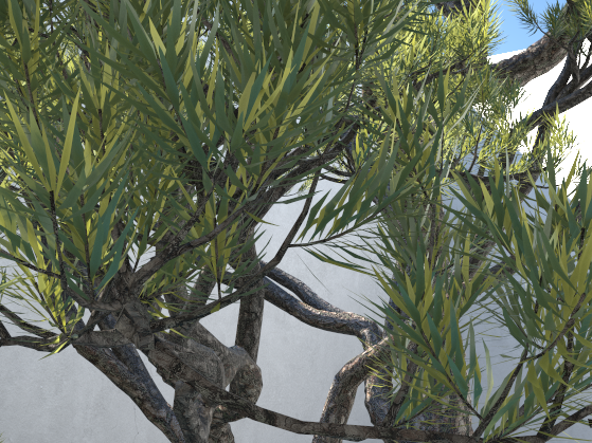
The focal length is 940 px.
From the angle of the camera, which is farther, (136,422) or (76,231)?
(136,422)

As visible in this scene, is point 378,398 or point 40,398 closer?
point 378,398

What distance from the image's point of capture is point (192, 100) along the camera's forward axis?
0.75ft

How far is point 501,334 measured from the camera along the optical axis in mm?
5722

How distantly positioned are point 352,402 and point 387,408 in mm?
324

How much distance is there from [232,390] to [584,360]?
3.54 ft

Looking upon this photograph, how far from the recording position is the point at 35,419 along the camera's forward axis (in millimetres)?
4509

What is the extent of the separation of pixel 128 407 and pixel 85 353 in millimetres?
3300

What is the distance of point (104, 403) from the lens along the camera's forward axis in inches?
187

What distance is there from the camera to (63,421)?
460 centimetres

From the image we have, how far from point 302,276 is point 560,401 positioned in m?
5.38

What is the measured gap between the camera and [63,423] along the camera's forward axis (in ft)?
15.1

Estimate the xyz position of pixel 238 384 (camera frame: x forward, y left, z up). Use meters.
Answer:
(1.30, 0.08, -0.23)

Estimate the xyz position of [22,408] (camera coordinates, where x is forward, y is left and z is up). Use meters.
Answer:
(4.47, 1.31, -0.90)

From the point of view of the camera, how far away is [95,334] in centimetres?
43

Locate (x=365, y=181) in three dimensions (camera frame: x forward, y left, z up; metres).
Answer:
(0.30, -0.02, 0.01)

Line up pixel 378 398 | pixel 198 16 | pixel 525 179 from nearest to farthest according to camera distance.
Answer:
pixel 198 16
pixel 525 179
pixel 378 398

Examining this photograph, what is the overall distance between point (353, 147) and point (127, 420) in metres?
4.43

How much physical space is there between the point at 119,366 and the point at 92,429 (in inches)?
126

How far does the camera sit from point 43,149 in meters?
0.20

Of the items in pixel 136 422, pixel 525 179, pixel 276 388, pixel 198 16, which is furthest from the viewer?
pixel 276 388

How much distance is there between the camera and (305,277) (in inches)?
224

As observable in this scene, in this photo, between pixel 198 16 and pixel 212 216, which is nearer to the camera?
pixel 212 216
